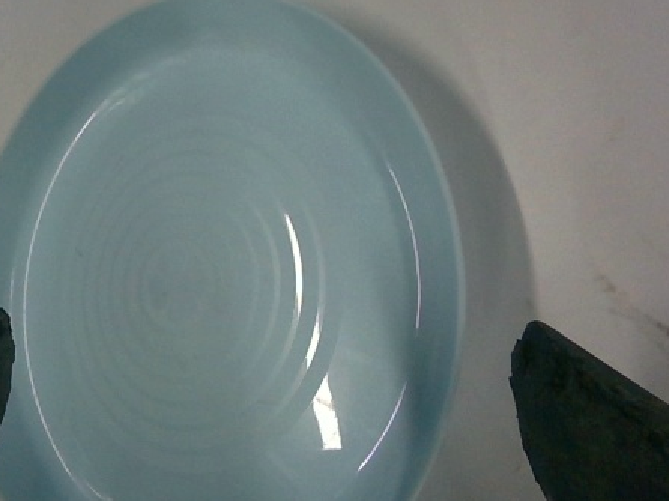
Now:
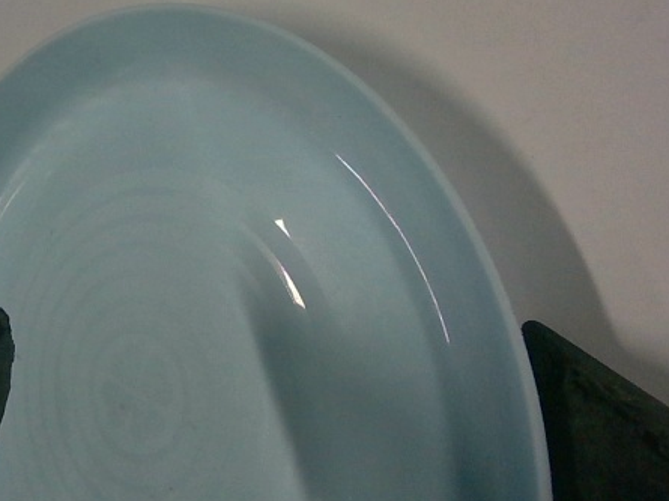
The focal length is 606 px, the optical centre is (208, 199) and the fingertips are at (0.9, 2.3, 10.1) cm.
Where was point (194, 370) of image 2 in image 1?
[225, 270]
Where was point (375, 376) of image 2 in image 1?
[361, 283]
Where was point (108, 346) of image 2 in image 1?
[158, 249]
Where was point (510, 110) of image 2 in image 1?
[479, 90]
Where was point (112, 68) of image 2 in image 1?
[188, 34]
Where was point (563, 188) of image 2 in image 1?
[509, 148]
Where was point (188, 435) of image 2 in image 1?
[214, 317]
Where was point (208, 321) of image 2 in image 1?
[241, 233]
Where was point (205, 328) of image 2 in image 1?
[238, 239]
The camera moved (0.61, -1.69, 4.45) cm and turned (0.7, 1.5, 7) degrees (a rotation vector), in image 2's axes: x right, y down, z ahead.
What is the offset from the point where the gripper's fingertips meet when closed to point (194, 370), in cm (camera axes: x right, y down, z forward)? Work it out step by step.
Match in image 1: (225, 270)
Lens distortion: small
Corrected for the turn = (225, 270) rotated by (-0.7, -1.5, -7) degrees = (218, 276)
Parallax in y = 276 - 370 = -94 px
Pixels from centre = 276 - 199 = 77 px
Depth = (focal length × move down - pixels from centre × move ahead) / parallax = (606 × (-1.69) - 77 × 4.45) / (-94) = (-1024.14 - 342.65) / (-94) = -1366.79 / (-94) = 14.5 cm
Right of the camera = (x - centre x) × depth / focal length = (194 - 208) × 14.5 / 606 = -0.3 cm
Down from the camera = (y - centre y) × depth / focal length = (370 - 199) × 14.5 / 606 = 4.1 cm
Offset = (right, down, depth) - fingertips = (-0.3, 4.1, 14.5) - (0.9, 2.3, 10.1) = (-1.2, 1.8, 4.4) cm
Between the fingers? no
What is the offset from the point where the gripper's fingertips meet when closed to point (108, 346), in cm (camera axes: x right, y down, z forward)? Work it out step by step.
Match in image 1: (158, 249)
Lens distortion: small
Corrected for the turn = (158, 249) rotated by (-0.7, -1.5, -7) degrees = (149, 263)
Parallax in y = 263 - 346 = -83 px
Pixels from centre = 263 - 199 = 64 px
Depth = (focal length × move down - pixels from centre × move ahead) / parallax = (606 × (-1.69) - 64 × 4.45) / (-83) = (-1024.14 - 284.8) / (-83) = -1308.94 / (-83) = 15.8 cm
Right of the camera = (x - centre x) × depth / focal length = (108 - 208) × 15.8 / 606 = -2.6 cm
Down from the camera = (y - centre y) × depth / focal length = (346 - 199) × 15.8 / 606 = 3.8 cm
Offset = (right, down, depth) - fingertips = (-2.6, 3.8, 15.8) - (0.9, 2.3, 10.1) = (-3.5, 1.5, 5.7) cm
Between the fingers? no
